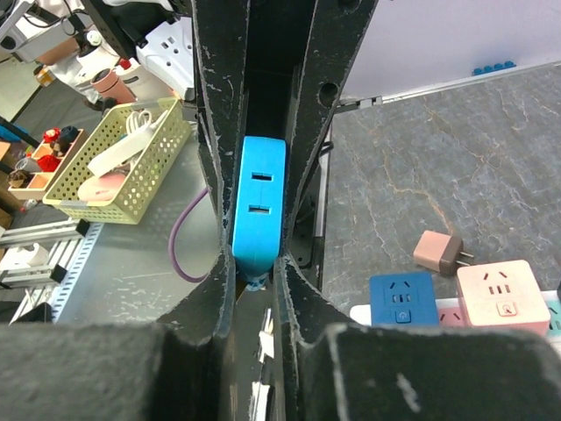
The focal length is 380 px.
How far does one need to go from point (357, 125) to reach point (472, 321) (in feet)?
1.38

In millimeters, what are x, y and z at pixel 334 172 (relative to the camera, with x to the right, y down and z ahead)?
(87, -62, 624)

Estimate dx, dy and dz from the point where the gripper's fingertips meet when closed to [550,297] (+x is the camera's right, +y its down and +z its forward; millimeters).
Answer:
(270, 67, 228)

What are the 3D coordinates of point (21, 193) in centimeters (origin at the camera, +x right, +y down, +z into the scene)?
(-89.3, -5.9, 125.5)

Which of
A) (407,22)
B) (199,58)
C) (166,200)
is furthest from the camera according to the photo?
(166,200)

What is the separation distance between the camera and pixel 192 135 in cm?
84.1

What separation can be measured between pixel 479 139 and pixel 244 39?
522 millimetres

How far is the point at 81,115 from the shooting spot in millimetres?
3194

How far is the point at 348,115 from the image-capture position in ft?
2.29

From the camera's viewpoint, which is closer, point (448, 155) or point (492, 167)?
point (492, 167)

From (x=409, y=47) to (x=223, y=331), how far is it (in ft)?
2.40

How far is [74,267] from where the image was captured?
2.324 feet

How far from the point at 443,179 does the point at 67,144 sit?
1313mm

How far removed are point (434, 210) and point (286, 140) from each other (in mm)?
413

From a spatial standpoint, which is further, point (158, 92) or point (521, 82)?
point (158, 92)

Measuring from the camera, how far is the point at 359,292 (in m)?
0.48

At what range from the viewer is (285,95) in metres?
0.15

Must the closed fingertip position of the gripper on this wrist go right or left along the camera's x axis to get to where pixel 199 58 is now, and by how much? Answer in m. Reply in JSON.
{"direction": "left", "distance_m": 0.022}

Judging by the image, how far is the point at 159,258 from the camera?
0.64 meters

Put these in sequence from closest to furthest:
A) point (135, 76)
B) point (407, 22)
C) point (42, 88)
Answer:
point (407, 22) < point (135, 76) < point (42, 88)

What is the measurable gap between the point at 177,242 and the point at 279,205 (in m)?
0.55

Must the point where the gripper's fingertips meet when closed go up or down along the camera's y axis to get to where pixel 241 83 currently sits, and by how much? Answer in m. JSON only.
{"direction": "up", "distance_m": 0.065}

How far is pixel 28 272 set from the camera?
2.338 feet

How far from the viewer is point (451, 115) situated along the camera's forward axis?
1.997ft

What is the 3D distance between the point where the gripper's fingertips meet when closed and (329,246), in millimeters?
398

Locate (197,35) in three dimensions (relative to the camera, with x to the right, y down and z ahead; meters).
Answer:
(-0.030, -0.064, 0.136)

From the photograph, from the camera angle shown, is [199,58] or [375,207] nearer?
[199,58]
